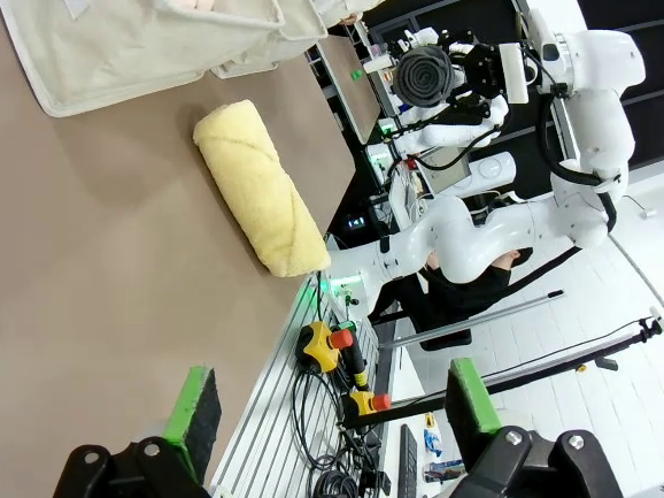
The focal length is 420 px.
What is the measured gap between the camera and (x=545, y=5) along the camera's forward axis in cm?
328.8

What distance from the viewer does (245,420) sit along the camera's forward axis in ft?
1.946

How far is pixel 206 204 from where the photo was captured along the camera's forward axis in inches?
17.05

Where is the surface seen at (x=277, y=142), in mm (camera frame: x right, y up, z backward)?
(-89, 175, -664)

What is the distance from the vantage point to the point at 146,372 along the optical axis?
0.289m

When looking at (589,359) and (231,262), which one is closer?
(231,262)

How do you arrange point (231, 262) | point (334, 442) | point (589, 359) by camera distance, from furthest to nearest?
point (334, 442), point (589, 359), point (231, 262)

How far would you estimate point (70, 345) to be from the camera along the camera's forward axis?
0.235 meters

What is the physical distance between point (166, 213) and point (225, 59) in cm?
19.6

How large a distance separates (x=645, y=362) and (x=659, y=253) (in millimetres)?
1173

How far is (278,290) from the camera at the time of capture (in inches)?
20.54

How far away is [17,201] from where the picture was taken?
0.731 feet

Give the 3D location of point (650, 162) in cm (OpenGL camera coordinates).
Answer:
(361.3, 99.3, -367.3)

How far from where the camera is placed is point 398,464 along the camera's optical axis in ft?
3.241

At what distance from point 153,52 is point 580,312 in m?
3.383

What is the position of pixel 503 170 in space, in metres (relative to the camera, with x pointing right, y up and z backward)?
(1.812, 0.828, -4.100)

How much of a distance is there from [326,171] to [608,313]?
9.425 ft

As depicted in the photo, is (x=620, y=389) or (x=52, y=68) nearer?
(x=52, y=68)

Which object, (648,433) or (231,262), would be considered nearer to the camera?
(231,262)

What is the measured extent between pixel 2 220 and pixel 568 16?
463.9 cm

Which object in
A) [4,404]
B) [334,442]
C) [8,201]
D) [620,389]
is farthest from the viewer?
[620,389]

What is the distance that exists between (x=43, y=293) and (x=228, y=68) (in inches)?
16.89

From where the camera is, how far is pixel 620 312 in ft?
8.614
